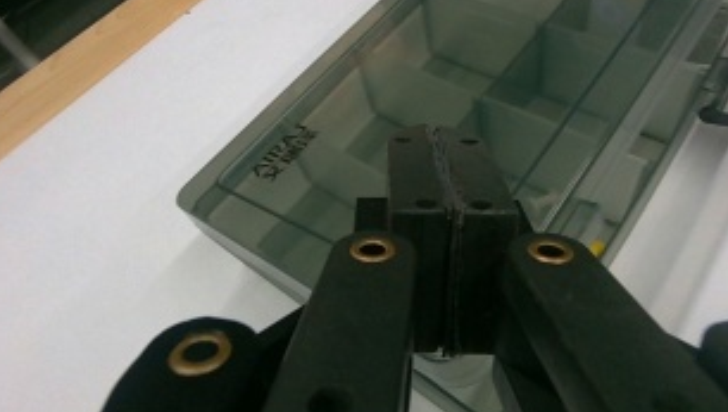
estimated depth of point (60, 203): 27 cm
the box lid at (512, 39) distance from lens: 22 cm
depth order point (648, 303) vs point (327, 96) - farther: Point (327, 96)
point (327, 63) depth (from camera): 22 cm
point (417, 110) distance to camera: 22 cm
